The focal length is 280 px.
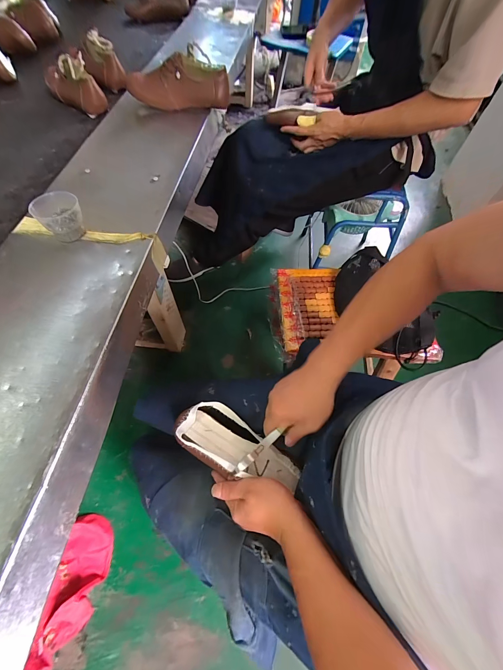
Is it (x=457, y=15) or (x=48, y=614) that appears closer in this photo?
(x=457, y=15)

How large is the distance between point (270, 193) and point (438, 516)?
0.843m

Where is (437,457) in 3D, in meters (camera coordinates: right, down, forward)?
(0.167, 0.110, 0.250)

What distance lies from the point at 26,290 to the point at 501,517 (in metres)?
0.545

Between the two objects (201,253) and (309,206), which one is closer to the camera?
(309,206)

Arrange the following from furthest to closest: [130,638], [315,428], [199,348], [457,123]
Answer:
[199,348], [130,638], [457,123], [315,428]

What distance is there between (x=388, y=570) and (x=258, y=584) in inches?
6.70

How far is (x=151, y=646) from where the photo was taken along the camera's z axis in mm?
686

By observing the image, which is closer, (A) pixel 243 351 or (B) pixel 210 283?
(A) pixel 243 351

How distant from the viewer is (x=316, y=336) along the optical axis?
63.1 cm

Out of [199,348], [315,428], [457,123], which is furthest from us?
[199,348]

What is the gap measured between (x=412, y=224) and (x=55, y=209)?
1.592m

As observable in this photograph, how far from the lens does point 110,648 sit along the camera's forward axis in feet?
2.230

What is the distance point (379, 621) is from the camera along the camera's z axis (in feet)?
0.847

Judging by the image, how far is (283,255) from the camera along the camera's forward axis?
133.1 cm

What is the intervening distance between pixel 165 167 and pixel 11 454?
54.7 cm

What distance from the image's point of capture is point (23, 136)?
0.626 metres

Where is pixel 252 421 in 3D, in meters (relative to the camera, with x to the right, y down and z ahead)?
(0.002, 0.139, 0.448)

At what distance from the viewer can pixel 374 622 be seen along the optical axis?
25.6cm

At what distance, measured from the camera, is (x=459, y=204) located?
1216 millimetres

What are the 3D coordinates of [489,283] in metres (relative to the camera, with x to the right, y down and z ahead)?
(0.243, -0.053, 0.285)

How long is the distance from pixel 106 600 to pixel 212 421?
688 millimetres

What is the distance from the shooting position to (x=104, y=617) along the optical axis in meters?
0.704
